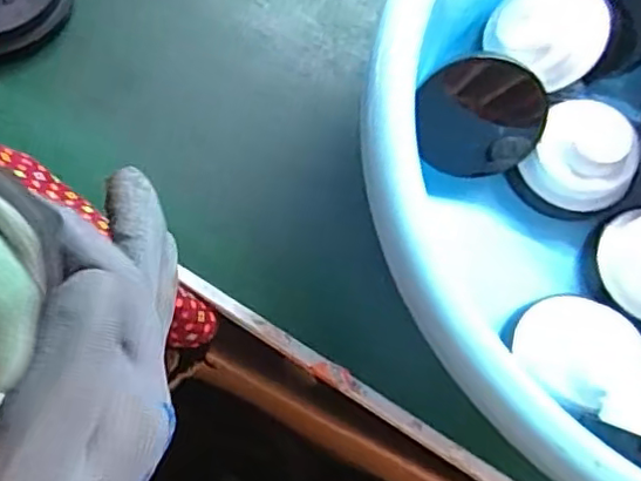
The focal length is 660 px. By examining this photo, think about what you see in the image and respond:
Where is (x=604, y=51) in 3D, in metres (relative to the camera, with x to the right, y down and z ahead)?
(0.166, -0.116, 0.444)

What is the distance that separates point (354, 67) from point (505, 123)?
0.374 feet

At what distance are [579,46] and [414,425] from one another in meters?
0.250

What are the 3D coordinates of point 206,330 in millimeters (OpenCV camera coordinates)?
(-74, 57, 411)

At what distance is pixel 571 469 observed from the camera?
29.9 cm

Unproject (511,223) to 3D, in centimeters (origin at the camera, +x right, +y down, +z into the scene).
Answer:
(11.6, -1.1, 45.5)

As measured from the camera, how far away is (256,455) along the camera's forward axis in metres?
0.601

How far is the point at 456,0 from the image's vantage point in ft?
1.478

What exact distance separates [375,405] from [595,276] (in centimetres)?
15.7

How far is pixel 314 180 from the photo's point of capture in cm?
45.8

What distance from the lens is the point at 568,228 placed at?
1.498ft

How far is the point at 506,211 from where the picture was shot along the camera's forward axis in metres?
0.456

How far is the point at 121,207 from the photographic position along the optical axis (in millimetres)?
249

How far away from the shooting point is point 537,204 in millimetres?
456

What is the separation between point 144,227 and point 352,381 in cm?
21.4

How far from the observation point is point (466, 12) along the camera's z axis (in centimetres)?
46.3
